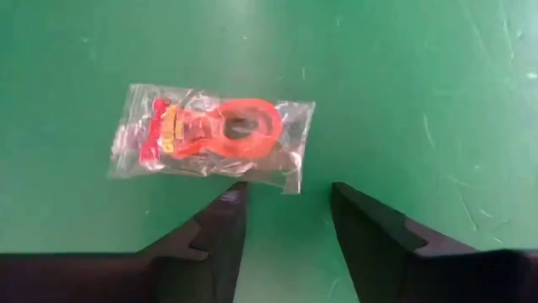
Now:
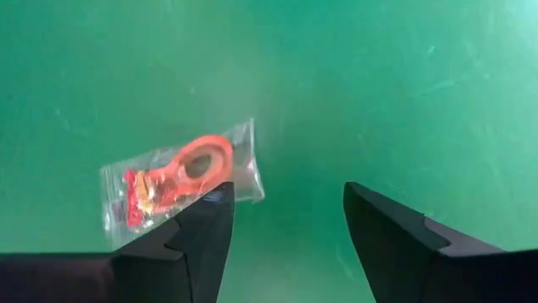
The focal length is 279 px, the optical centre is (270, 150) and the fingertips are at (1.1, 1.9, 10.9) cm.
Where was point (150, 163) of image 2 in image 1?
[187, 101]
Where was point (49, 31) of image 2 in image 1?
out of view
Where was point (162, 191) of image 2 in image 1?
[191, 137]
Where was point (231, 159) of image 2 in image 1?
[277, 135]
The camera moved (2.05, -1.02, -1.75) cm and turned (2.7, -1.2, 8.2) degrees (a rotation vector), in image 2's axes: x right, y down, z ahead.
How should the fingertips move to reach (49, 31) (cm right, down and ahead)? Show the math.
Same point in image 1: out of view, so can't triangulate
Depth ≈ 13.3 cm
Right of the camera ≈ -10.7 cm
Down from the camera ≈ -5.8 cm
From the fingertips = (right, down, depth) - fingertips = (-10.7, -5.8, 13.3) - (1.1, 1.9, 10.9) = (-11.8, -7.7, 2.4) cm
Between the fingers? no
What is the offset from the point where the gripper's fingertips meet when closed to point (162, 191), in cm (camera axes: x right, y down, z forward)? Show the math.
Same point in image 1: (191, 137)
Lens distortion: small
Without the rotation = (191, 137) rotated by (-2.7, 1.2, -8.2) degrees = (197, 161)
Parallax in x = 197 - 162 = 35 px
Pixels from centre = 197 - 270 = -73 px
Depth = (focal length × move right - pixels from centre × move ahead) / parallax = (279 × 2.05 - (-73) × (-1.75)) / 35 = (571.95 - 127.75) / 35 = 444.2 / 35 = 12.7 cm
Right of the camera = (x - centre x) × depth / focal length = (162 - 270) × 12.7 / 279 = -4.9 cm
Down from the camera = (y - centre y) × depth / focal length = (191 - 150) × 12.7 / 279 = 1.9 cm
From the fingertips = (right, down, depth) - fingertips = (-4.9, 1.9, 12.7) - (1.1, 1.9, 10.9) = (-6.0, 0.0, 1.8) cm
Between the fingers? no
